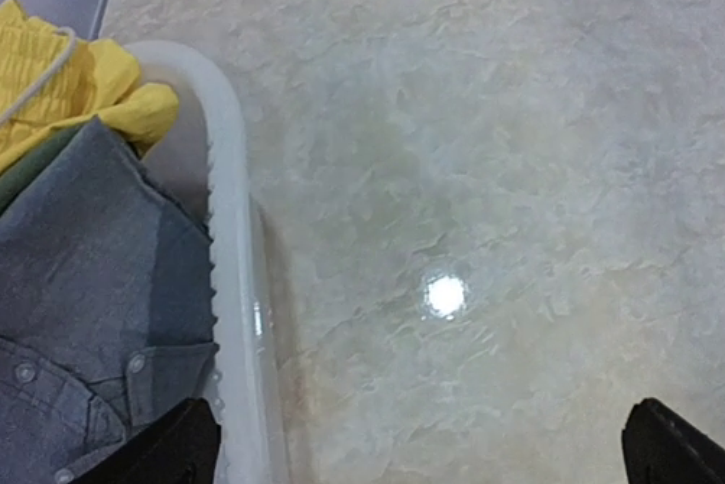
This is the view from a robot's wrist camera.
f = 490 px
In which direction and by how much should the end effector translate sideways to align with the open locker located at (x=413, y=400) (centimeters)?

Not in the image.

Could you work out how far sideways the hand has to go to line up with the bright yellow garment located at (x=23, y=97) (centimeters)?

left by 19.7

